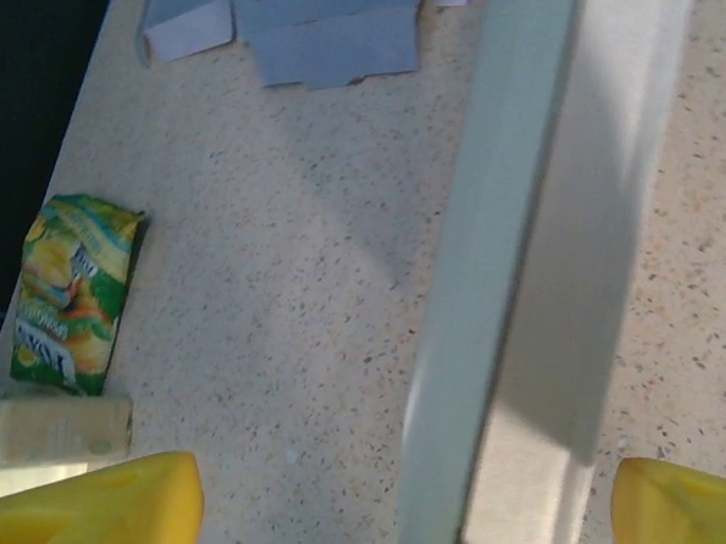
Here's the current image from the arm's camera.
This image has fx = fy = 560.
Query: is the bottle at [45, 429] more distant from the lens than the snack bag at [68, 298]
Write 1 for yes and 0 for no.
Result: 0
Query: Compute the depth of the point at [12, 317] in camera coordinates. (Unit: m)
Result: I'd say 0.572 m.
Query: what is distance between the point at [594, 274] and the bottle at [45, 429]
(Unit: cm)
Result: Close to 37.0 cm.
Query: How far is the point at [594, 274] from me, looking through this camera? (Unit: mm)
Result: 96 mm, roughly.
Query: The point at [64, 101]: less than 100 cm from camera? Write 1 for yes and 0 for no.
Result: 1
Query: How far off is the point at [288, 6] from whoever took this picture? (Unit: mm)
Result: Around 351 mm.
